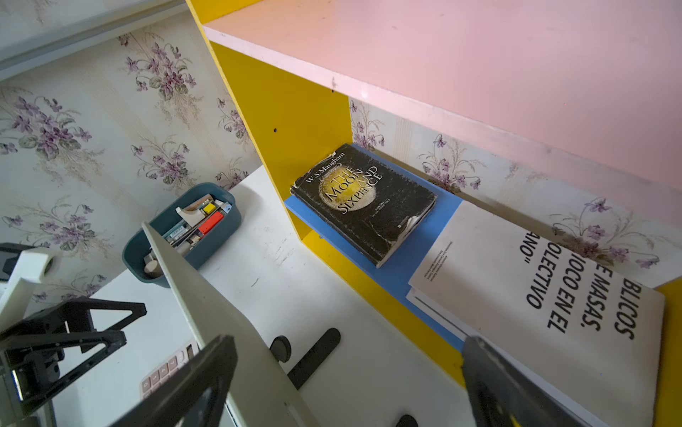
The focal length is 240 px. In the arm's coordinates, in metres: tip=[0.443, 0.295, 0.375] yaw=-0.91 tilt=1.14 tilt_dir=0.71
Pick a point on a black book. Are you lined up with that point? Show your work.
Black book: pixel (363, 199)
Where the gripper would land if lowered straight down: (369, 401)
Error right in the image ~ 0.010 m (measured parallel to the ground, though from here the point appears left of the landing spot)
Error up in the image ~ 0.252 m
Image right, in the arm's axes = (cos(yaw), sin(yaw)) = (cos(-0.91), sin(-0.91)) = (0.614, -0.790)
Image up, in the arm's axes = (-sin(yaw), cos(yaw)) = (0.790, 0.614)
Move = error right * image right + error up * image up = 0.010 * (0.614, -0.790) + 0.252 * (0.790, 0.614) = (0.205, 0.147) m
New position = tip + move = (0.443, 0.295) + (0.205, 0.147) = (0.648, 0.442) m
Distance to move = sqrt(0.205**2 + 0.147**2) = 0.252 m
Lined up (within 0.02 m)? 0.252 >= 0.02, so no
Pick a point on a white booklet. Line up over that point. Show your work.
White booklet: pixel (546, 292)
Where the gripper would land if lowered straight down: (369, 401)
Error right in the image ~ 0.210 m
Error up in the image ~ 0.085 m
Image right, in the arm's axes = (cos(yaw), sin(yaw)) = (cos(-0.91), sin(-0.91)) = (0.614, -0.790)
Image up, in the arm's axes = (-sin(yaw), cos(yaw)) = (0.790, 0.614)
Move = error right * image right + error up * image up = 0.210 * (0.614, -0.790) + 0.085 * (0.790, 0.614) = (0.196, -0.114) m
New position = tip + move = (0.443, 0.295) + (0.196, -0.114) = (0.639, 0.181) m
Distance to move = sqrt(0.196**2 + (-0.114)**2) = 0.227 m
Lined up before the move (within 0.02 m)? 0.227 >= 0.02, so no
